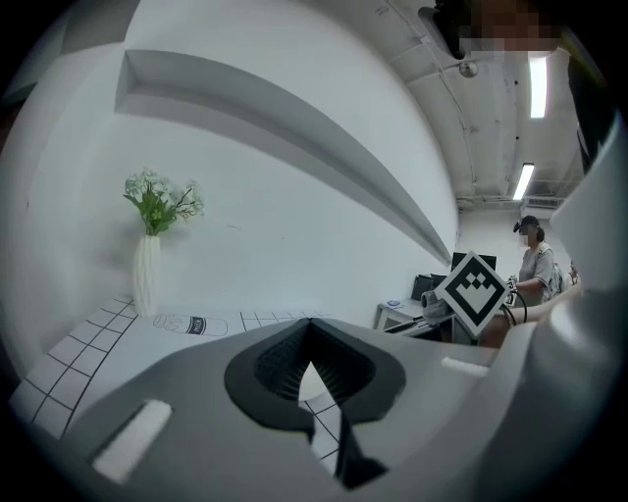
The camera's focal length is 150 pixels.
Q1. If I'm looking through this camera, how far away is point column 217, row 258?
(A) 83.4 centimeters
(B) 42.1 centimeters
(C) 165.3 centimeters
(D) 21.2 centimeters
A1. B

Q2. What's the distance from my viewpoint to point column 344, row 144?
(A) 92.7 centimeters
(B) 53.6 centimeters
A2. B

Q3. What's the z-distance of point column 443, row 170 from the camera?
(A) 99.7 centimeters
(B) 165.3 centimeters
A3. B

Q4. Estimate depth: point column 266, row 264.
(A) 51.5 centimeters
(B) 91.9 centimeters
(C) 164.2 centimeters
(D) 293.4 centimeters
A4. A

